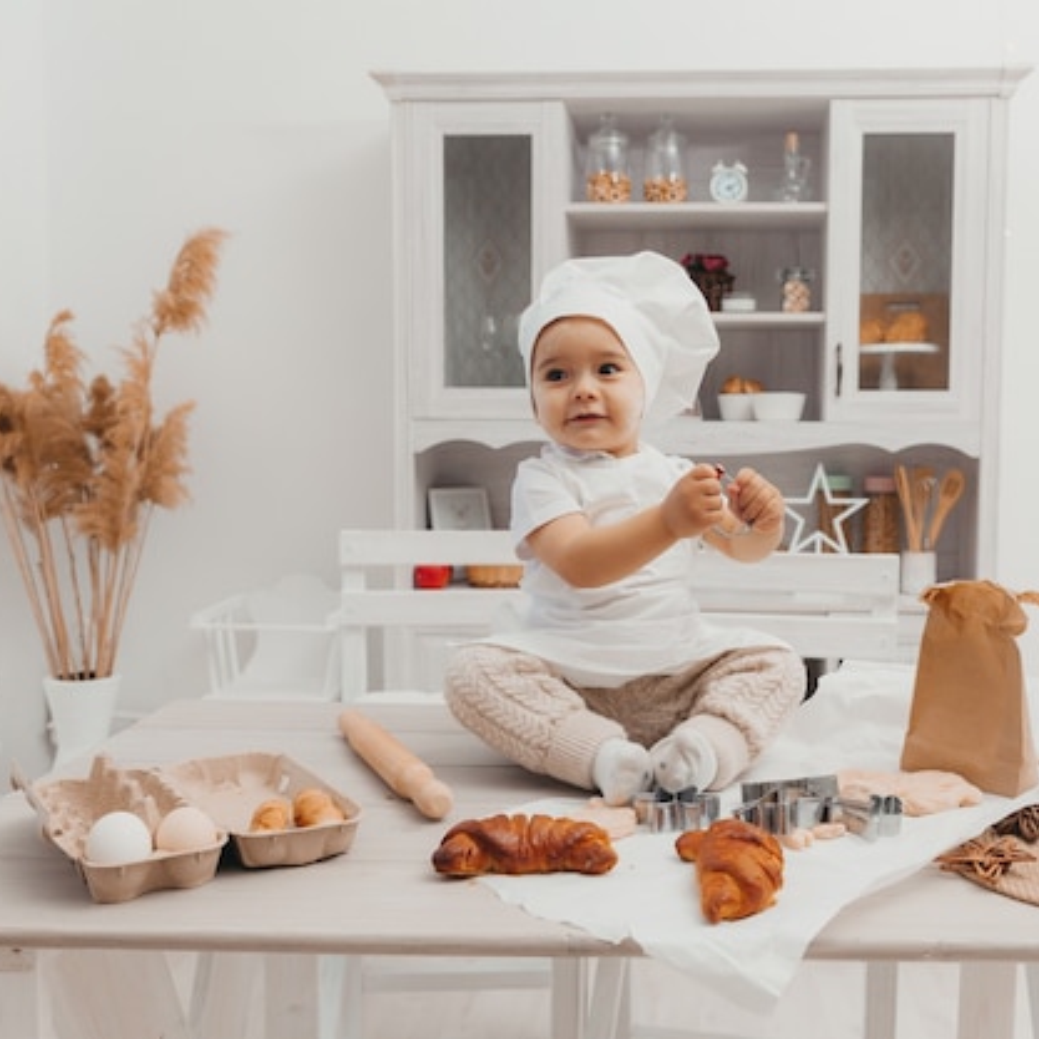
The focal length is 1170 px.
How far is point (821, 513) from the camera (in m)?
2.73
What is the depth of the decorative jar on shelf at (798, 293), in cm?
260.7
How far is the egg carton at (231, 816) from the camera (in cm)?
91.1
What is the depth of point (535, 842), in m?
0.84
